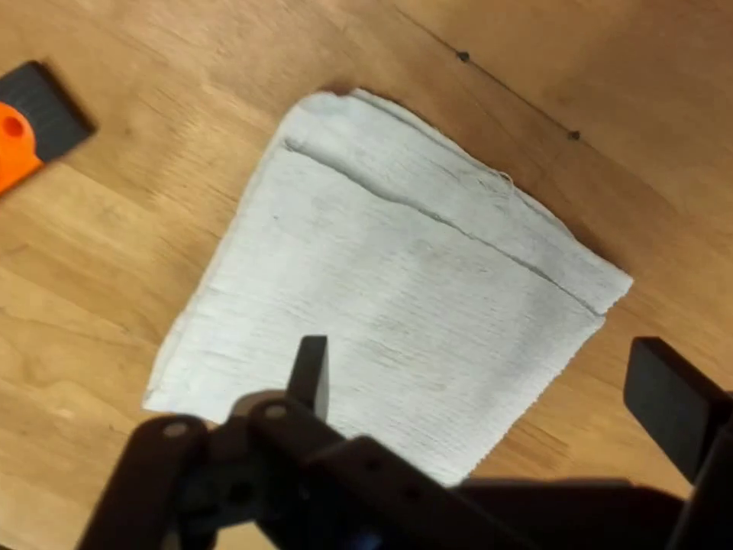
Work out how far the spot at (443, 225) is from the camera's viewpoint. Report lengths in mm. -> about 291mm
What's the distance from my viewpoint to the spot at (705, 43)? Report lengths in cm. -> about 25.7cm
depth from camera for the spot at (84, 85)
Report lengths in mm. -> about 278mm
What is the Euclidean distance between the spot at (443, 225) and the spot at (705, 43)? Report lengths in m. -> about 0.146m
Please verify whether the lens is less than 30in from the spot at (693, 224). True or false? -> true
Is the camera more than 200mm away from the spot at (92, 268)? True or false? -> true
